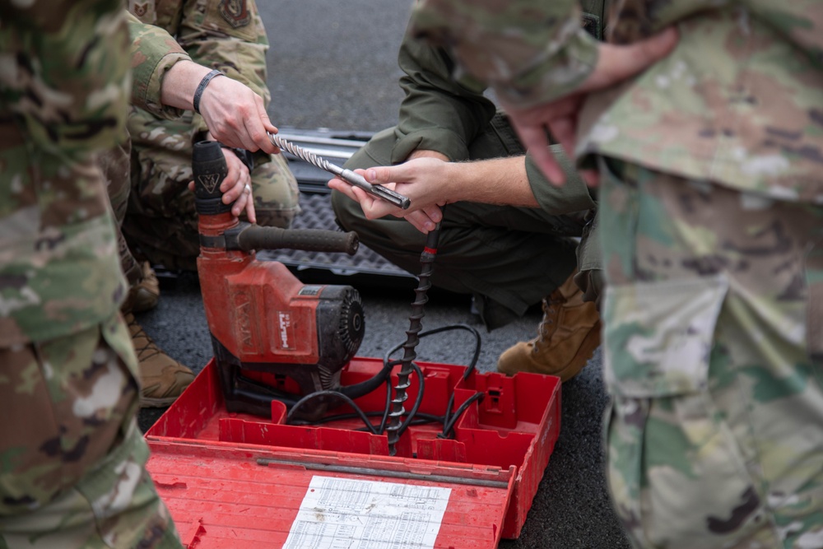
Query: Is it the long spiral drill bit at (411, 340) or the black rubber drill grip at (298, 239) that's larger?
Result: The long spiral drill bit
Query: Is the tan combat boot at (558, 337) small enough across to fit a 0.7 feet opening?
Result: Yes
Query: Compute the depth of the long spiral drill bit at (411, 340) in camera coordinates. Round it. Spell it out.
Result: Eight feet
